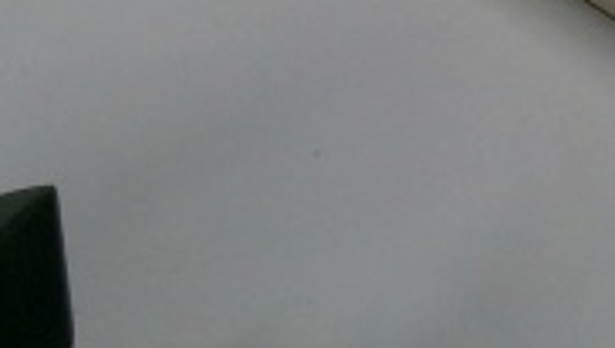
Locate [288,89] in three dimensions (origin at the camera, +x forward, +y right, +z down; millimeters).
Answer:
(176, -4, -20)

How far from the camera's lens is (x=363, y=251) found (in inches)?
5.89

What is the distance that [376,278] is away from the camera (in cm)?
14.6

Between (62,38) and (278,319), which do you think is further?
(62,38)

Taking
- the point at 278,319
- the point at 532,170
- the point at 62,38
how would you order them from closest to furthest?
the point at 278,319
the point at 532,170
the point at 62,38

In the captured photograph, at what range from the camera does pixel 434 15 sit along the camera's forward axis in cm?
19.4

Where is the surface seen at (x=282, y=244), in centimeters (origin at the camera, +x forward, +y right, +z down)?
(15.0, -0.5, 1.4)

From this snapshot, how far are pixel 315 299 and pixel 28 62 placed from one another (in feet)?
0.31

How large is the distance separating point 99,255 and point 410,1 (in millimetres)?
106

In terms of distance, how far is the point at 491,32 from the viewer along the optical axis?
0.19 metres

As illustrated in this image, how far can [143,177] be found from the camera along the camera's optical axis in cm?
15.9

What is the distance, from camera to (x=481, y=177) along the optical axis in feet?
0.53

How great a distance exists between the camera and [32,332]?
0.09 meters

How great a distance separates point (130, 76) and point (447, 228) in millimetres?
83

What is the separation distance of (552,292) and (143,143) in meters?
0.09

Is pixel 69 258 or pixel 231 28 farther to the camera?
pixel 231 28

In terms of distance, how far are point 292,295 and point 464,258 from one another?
3.6 cm

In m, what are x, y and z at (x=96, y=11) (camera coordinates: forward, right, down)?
(0.190, -0.055, -0.042)

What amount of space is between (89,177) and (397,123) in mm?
70

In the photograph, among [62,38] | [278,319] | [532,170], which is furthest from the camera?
[62,38]

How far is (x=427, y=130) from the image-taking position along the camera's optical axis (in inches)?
6.68

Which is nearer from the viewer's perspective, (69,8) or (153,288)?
(153,288)

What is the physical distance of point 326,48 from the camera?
0.606ft
